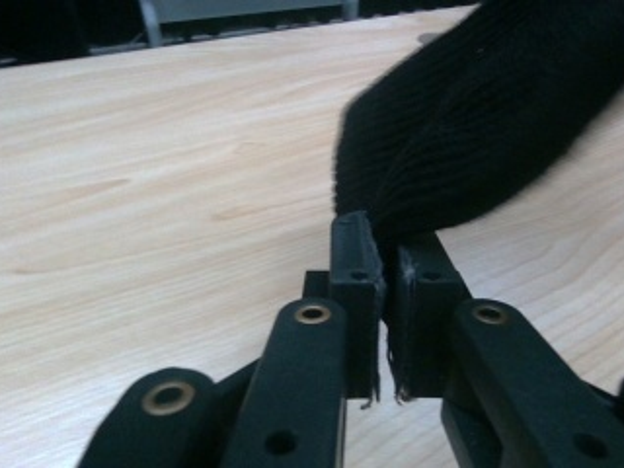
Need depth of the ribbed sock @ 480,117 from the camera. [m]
0.086 metres
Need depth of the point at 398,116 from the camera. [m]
0.105 metres
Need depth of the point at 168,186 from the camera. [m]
0.248 metres
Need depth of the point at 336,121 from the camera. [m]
0.302 metres
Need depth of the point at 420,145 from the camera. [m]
0.093 metres
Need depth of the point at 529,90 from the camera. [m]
0.080 metres
